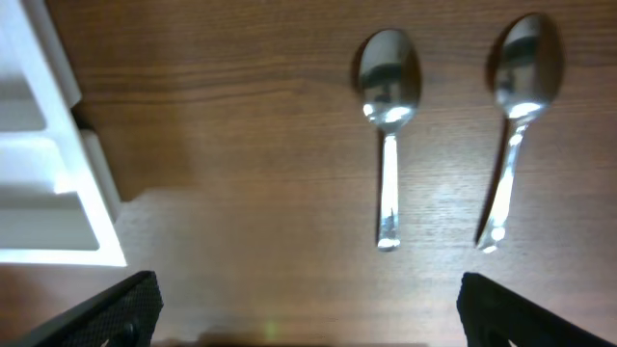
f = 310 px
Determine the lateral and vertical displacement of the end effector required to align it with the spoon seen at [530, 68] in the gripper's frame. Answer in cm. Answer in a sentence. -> The in-plane displacement from the gripper axis to the spoon seen at [530, 68] amounts to 14.7 cm to the right and 4.9 cm up.
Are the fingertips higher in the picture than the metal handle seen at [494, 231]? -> No.
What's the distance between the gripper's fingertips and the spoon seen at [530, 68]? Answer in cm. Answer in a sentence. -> The fingertips are 21.0 cm from the spoon seen at [530, 68].
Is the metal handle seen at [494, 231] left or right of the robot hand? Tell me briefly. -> From what I can see, right.
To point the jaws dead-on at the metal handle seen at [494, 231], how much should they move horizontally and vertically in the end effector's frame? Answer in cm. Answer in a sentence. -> To center the metal handle seen at [494, 231] on the tool axis, the gripper moves 16.3 cm to the right and 8.8 cm down.
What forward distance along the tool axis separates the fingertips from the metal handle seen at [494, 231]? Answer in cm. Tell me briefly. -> Still 15.4 cm.
